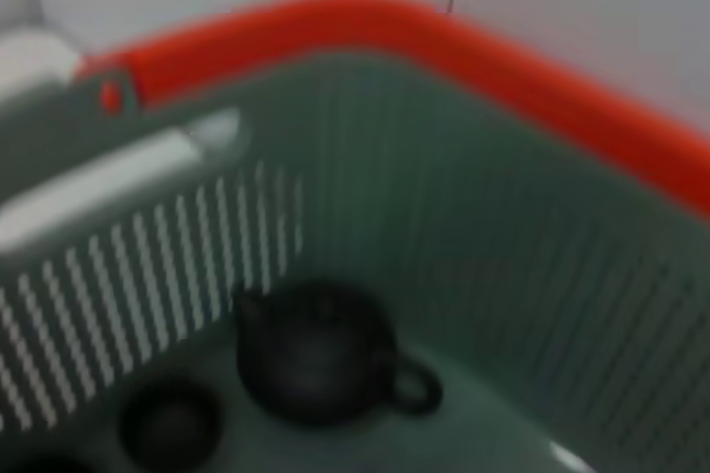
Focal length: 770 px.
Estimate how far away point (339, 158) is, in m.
0.36
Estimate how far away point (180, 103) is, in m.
0.30
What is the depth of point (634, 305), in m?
0.31
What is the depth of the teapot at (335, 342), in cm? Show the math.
Physical span ≈ 6.9 cm
Opposite edges: (329, 282), (345, 421)
Span in the image = √((345 - 329)² + (421 - 282)²) = 140 px
Distance = focal length · physical span / span in the image = 770 · 6.9 / 140 = 38.0 cm
